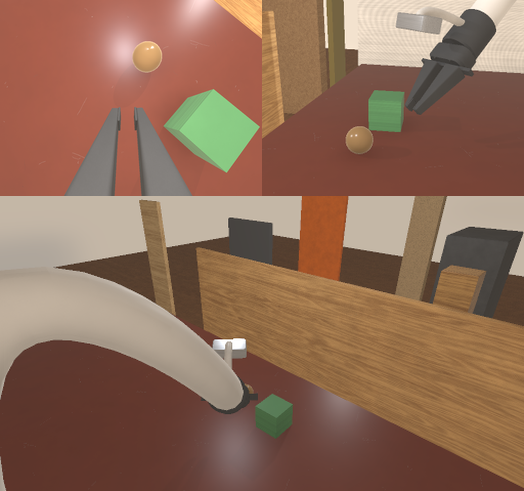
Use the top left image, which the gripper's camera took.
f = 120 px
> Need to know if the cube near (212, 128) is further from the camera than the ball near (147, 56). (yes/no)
No.
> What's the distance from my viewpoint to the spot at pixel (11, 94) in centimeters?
The spot at pixel (11, 94) lies at roughly 18.6 centimeters from the camera.
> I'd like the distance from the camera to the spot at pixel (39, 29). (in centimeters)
The camera is separated from the spot at pixel (39, 29) by 20.3 centimeters.
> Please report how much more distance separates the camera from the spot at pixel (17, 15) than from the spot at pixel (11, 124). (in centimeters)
The depth of the spot at pixel (17, 15) exceeds that of the spot at pixel (11, 124) by 2.9 centimeters.
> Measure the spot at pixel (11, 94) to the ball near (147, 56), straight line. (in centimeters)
Measured point to point, the spot at pixel (11, 94) and the ball near (147, 56) are 21.4 centimeters apart.
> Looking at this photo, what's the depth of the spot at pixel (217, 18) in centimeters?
In camera coordinates, the spot at pixel (217, 18) has a depth of 20.9 centimeters.
